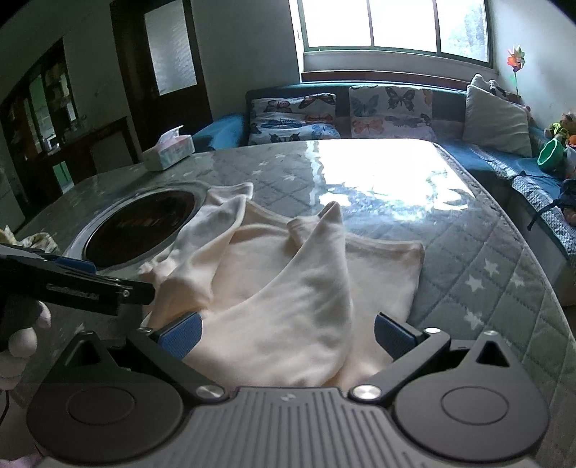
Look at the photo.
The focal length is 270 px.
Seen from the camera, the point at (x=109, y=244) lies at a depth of 38 centimetres.
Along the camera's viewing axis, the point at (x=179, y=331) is 10 centimetres out.
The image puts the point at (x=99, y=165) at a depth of 238 centimetres.
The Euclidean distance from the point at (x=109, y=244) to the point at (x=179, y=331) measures 38 centimetres.
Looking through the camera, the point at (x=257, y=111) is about 174 centimetres away.
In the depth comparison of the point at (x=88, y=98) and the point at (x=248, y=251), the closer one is the point at (x=248, y=251).
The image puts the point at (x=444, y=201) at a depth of 35 centimetres.
